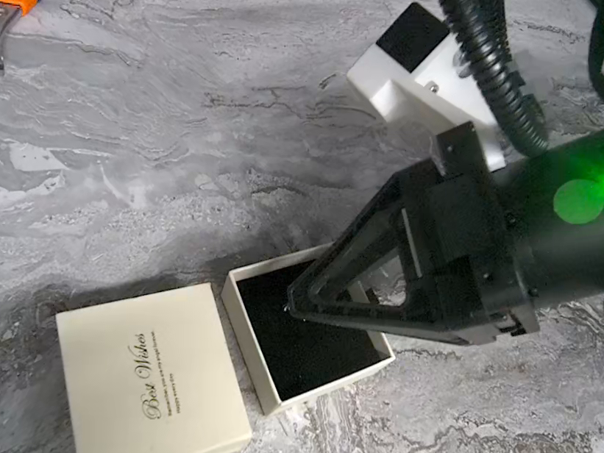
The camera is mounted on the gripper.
Pick the nearer of point (176,452) and point (232,114). Answer in a sentence.
Point (176,452) is the nearer one.
Tell me if point (463,174) is nearer to the camera than 0.47 metres.
yes
depth of point (300,358)
Answer in a sentence.
I'd say 0.270 metres.
What's the camera's distance to point (199,416)? Tell me briefly.
0.223 metres.
Estimate the distance from the camera to point (114,59). Tell me briefly.
0.374 metres, roughly.
